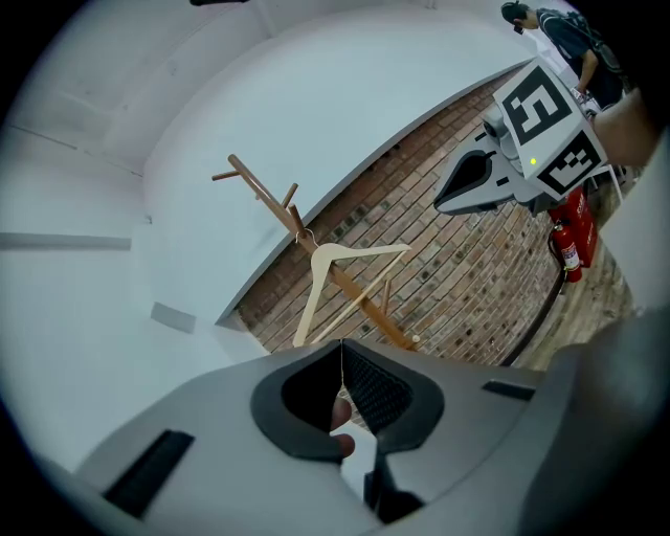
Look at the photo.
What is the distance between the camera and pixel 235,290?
619 mm.
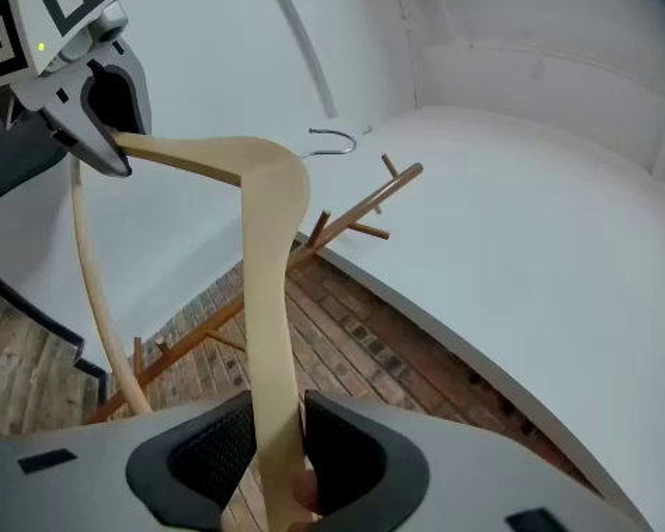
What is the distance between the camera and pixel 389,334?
594 mm.
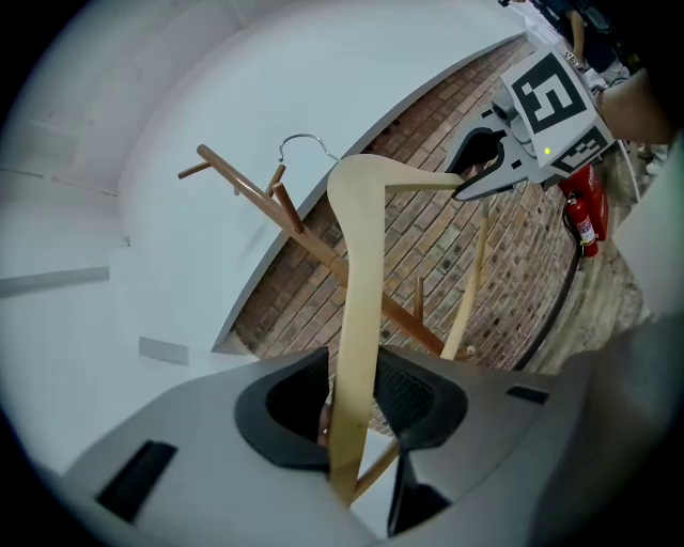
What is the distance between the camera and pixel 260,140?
424 mm.
